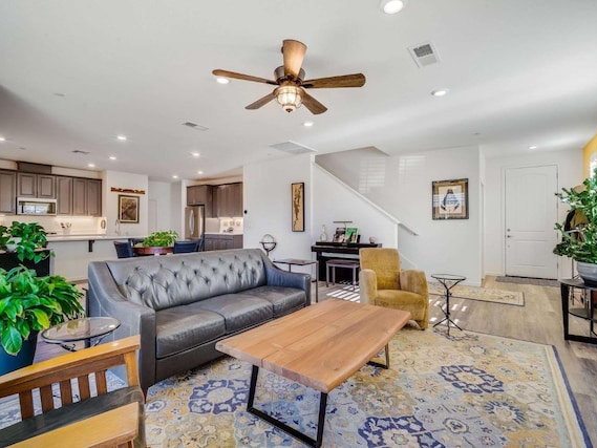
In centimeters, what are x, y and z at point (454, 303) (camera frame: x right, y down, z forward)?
(230, 117, 439)

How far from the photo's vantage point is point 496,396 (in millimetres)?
2067

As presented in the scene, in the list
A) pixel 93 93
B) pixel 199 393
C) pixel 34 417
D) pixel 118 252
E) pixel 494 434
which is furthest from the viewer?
pixel 118 252

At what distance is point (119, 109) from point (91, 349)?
134 inches

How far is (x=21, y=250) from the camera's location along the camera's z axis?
282cm

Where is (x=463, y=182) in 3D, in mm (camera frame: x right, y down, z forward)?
(3159, -804, 5713)

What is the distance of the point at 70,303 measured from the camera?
1.98 metres

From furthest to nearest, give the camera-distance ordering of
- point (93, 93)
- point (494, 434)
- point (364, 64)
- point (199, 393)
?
point (93, 93), point (364, 64), point (199, 393), point (494, 434)

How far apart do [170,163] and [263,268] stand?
4710 mm

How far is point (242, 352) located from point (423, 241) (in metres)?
5.44

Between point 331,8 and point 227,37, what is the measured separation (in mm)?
847

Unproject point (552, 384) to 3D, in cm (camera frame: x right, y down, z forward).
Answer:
(188, 119, 220)

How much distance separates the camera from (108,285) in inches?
92.9

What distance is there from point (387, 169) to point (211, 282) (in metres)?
4.98

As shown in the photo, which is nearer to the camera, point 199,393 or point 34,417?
point 34,417

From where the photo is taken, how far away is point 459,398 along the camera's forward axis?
2043 millimetres

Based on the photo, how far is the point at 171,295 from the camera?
278 centimetres

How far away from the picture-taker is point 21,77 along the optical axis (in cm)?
299

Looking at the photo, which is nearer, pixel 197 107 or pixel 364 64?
pixel 364 64

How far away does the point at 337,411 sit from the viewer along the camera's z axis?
190 cm

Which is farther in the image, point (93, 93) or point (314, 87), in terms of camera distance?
point (93, 93)

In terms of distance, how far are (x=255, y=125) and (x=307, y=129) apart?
0.83 meters

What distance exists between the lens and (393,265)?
12.2 feet
